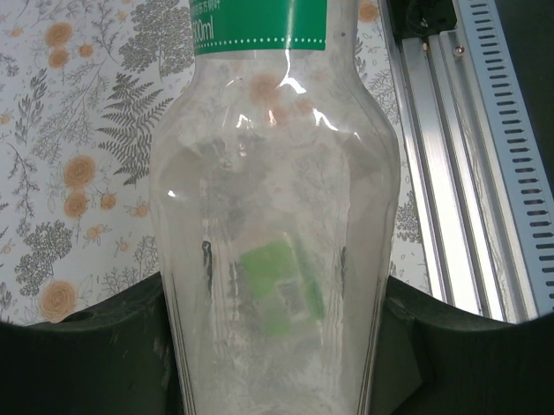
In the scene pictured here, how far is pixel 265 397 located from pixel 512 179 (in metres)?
0.361

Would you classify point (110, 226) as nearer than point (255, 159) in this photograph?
No

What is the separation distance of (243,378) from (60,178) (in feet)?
1.343

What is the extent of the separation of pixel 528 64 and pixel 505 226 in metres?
0.190

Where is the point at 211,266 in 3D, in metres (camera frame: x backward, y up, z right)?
(-0.077, -0.013, -0.015)

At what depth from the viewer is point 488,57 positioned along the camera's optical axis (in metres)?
0.387

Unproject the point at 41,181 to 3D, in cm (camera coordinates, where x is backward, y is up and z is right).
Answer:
(-40.3, 3.0, -27.9)

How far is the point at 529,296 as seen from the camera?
1.031 ft

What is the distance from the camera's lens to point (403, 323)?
0.228ft

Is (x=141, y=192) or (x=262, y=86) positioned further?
(x=141, y=192)

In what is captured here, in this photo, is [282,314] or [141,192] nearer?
[282,314]

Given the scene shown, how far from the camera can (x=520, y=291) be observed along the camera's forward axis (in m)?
0.316

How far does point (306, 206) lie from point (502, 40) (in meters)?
0.446

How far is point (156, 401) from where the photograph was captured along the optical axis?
0.081 m

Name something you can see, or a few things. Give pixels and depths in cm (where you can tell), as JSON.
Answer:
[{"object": "aluminium rail", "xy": [461, 174], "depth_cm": 35.3}, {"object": "clear green-labelled bottle", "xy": [276, 174]}]

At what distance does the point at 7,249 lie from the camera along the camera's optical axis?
0.383 metres

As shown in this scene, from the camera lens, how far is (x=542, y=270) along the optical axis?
1.049 feet

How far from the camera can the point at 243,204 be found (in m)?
0.072
